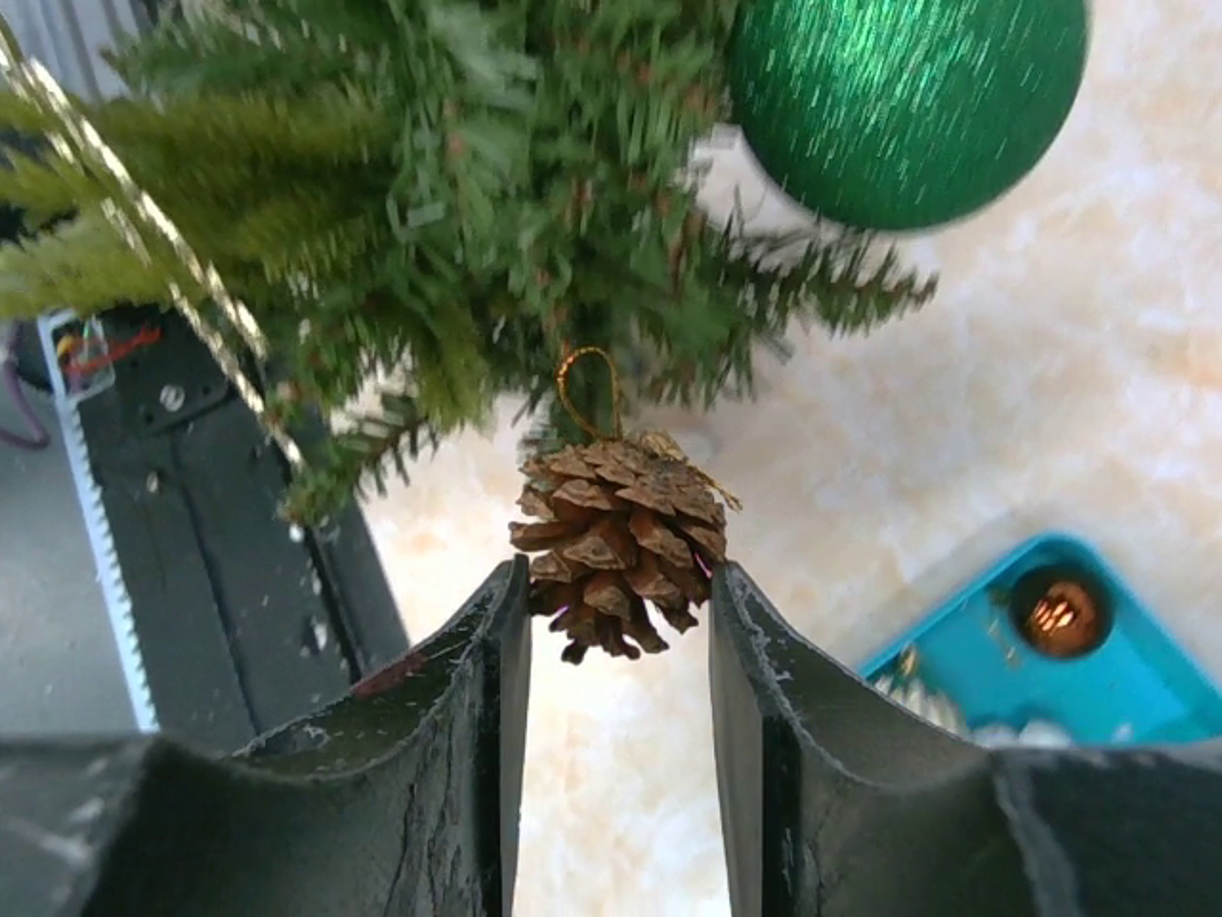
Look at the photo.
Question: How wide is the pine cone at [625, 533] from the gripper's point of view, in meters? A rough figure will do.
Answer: About 0.03 m

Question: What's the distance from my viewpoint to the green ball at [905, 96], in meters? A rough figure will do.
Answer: About 0.16 m

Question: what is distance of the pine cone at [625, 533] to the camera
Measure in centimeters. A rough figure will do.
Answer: About 13 cm

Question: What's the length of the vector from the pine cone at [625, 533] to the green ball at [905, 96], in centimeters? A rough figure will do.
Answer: About 10 cm

